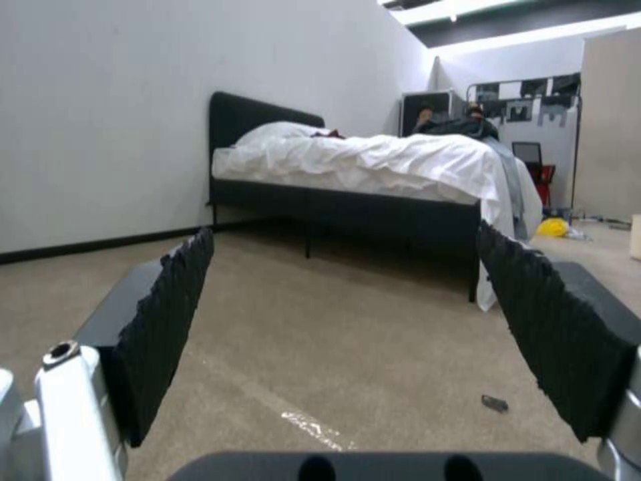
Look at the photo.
1. How far apart are the spot at pixel (479, 58) and the spot at pixel (626, 230) in real space, point to point?
(A) 1.3m
(B) 0.8m
(C) 2.0m
(D) 3.1m
D
2. Of the spot at pixel (219, 214) and the spot at pixel (626, 230), which lies nearer to the camera?
(A) the spot at pixel (219, 214)
(B) the spot at pixel (626, 230)
A
3. For this image, determine the depth of the spot at pixel (161, 159).
(A) 1.5m
(B) 2.3m
B
